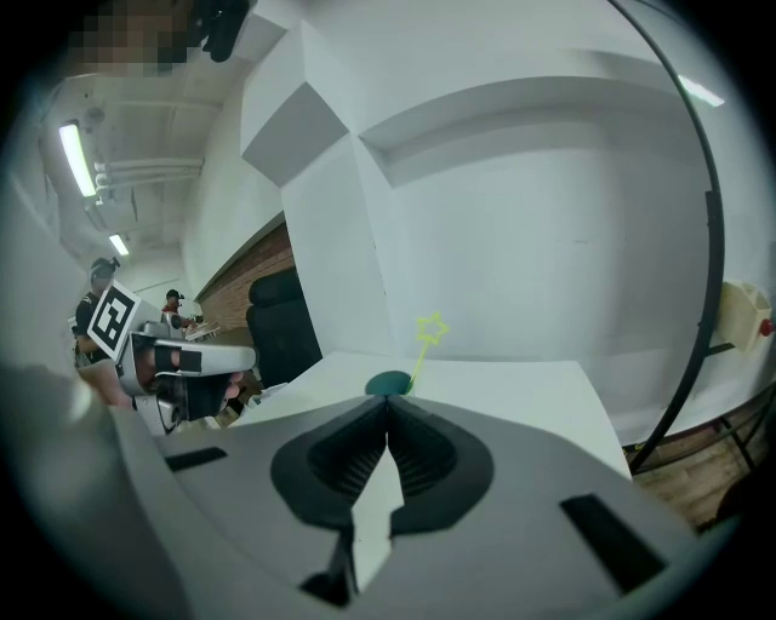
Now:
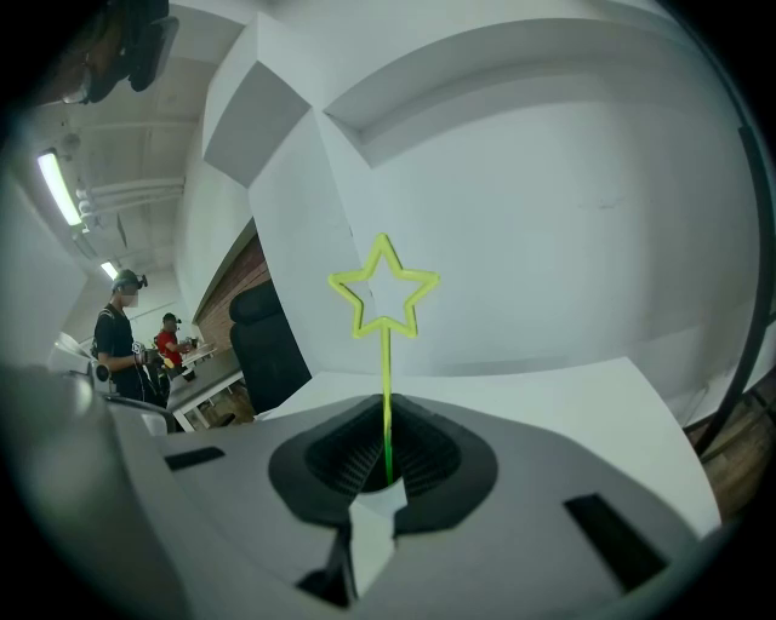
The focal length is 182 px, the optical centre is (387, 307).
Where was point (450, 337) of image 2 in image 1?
[442, 332]
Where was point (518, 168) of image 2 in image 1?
[511, 205]
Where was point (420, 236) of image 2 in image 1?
[426, 250]
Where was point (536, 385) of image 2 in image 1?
[500, 371]
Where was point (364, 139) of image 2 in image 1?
[388, 161]
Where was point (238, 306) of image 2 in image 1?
[256, 291]
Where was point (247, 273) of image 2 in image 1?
[264, 259]
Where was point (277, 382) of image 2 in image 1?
[288, 360]
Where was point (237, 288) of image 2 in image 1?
[250, 272]
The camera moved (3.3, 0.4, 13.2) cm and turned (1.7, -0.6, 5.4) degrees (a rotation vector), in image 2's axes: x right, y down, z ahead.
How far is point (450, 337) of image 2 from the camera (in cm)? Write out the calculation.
In image 1: (442, 332)
Lens distortion: small
With the camera's turn undone = (442, 332) rotated by (-1.7, 0.6, -5.4) degrees = (447, 332)
Disparity in y = 332 - 337 = -5 px, too small to triangulate
Depth ≈ 54.3 cm
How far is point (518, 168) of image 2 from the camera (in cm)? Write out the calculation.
In image 1: (511, 205)
Lens distortion: too large to triangulate
Depth ≈ 31.5 cm
